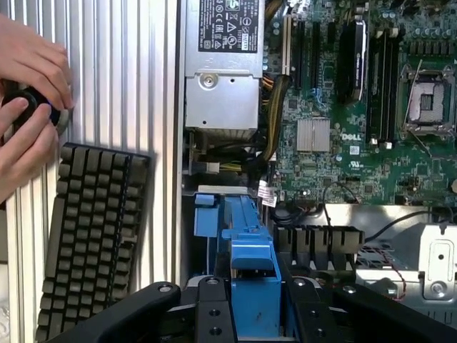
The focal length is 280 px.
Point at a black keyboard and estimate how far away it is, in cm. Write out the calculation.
Pixel: (96, 221)
Edges: (49, 242), (134, 254)
Size in pixels = sqrt((134 - 49)^2 + (254 - 242)^2) = 86 px
Real size ≈ 12.0 cm
Depth = focal length * real size / size in pixels = 280 * 12.0 / 86 = 39.1 cm
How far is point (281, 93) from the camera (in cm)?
30.7
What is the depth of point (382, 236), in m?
0.41
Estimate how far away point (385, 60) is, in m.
0.37
